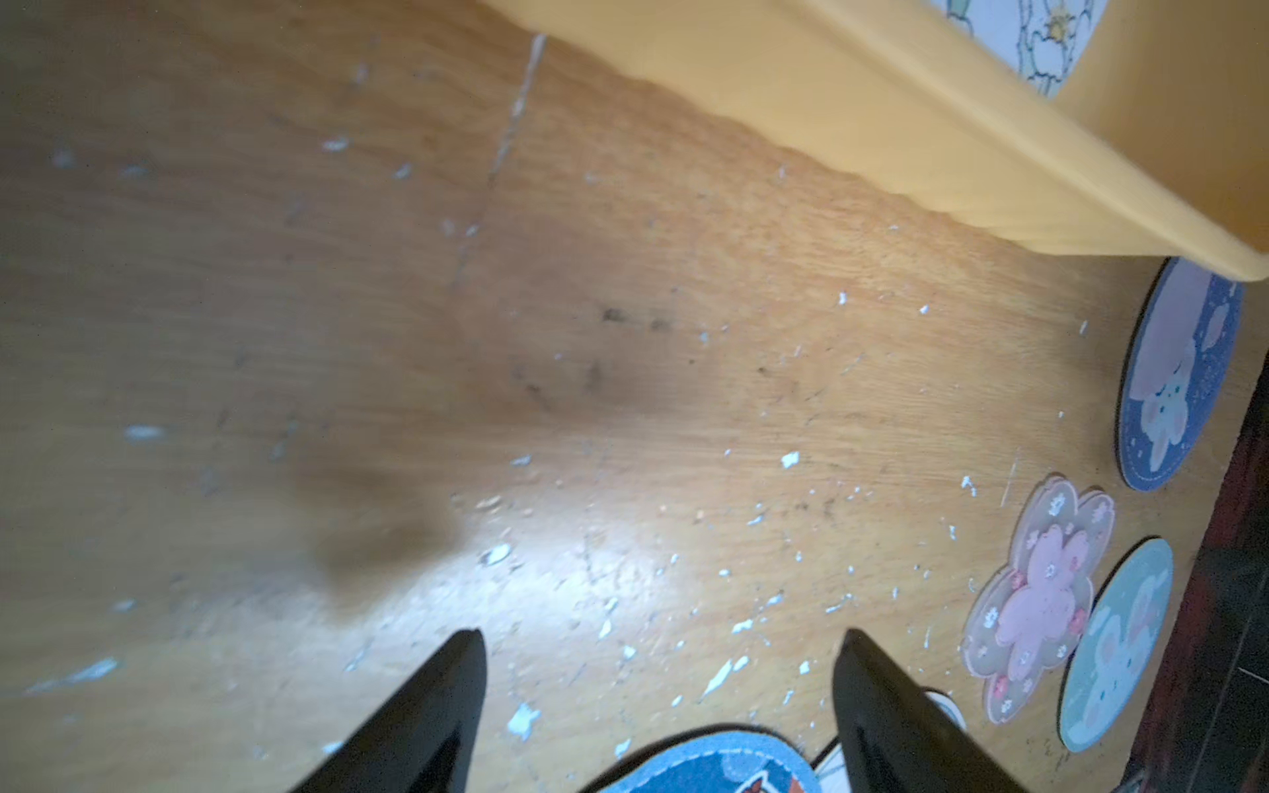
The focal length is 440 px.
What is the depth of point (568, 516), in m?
0.127
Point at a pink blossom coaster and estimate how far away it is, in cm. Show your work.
Location: (1028, 618)
Endpoints: (984, 704), (1095, 490)
Size in pixels = √((1095 - 984)² + (704 - 490)²) = 241 px
Real size ≈ 14.6 cm
Distance = focal length × real size / size in pixels = 440 × 14.6 / 241 = 26.7 cm
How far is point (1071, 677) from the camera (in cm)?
33.0
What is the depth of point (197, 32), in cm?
7.8
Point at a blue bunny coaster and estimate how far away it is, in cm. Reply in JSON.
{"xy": [733, 761], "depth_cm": 17.6}
